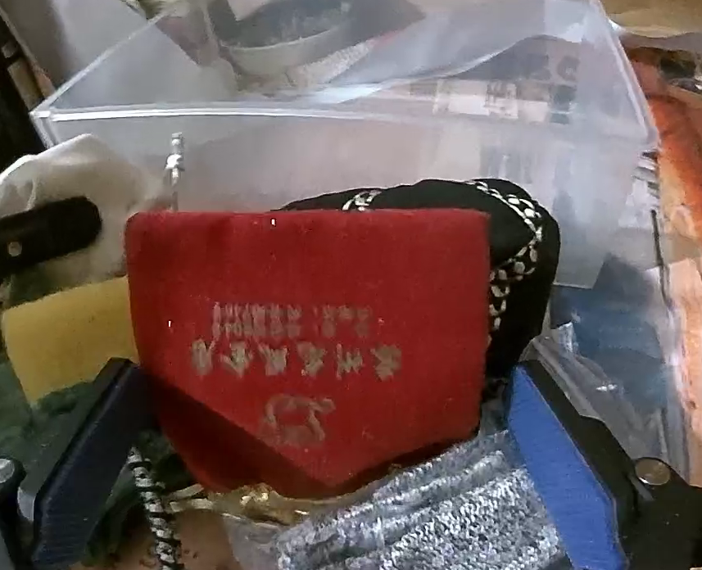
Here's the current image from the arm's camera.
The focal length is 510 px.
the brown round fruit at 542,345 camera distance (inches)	no brown round fruit visible
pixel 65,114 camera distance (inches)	7.4
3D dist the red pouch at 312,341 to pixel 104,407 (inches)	1.8
